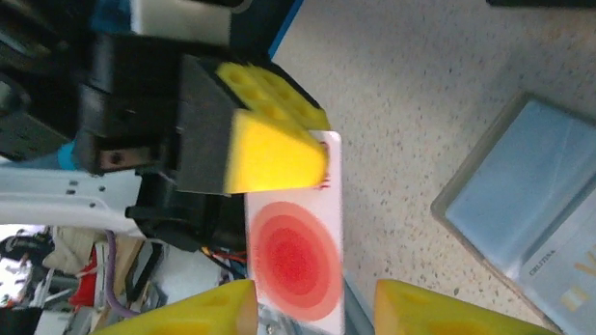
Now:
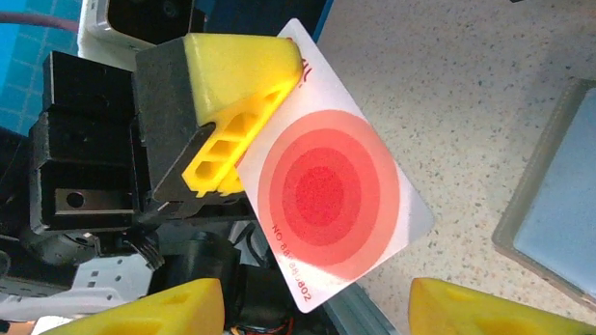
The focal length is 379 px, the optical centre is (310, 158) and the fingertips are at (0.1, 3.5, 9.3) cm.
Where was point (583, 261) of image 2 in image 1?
[493, 233]
